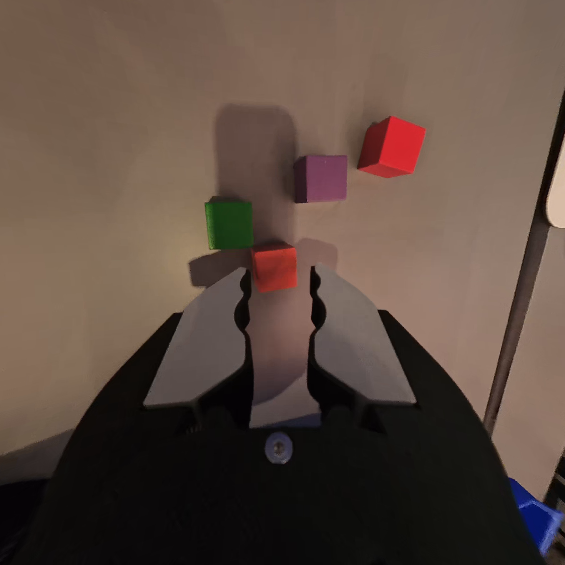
**Question:** Is the point at x=107, y=281 farther from the camera than the point at x=537, y=460? (Y/N)
**Answer:** N

**Question:** Between the point at x=172, y=292 and the point at x=485, y=219, what's the distance, in inches?
**Answer:** ~10.0 inches

**Question:** Who is nearer to the camera, the point at x=494, y=385 or the point at x=359, y=275?
**Answer:** The point at x=359, y=275

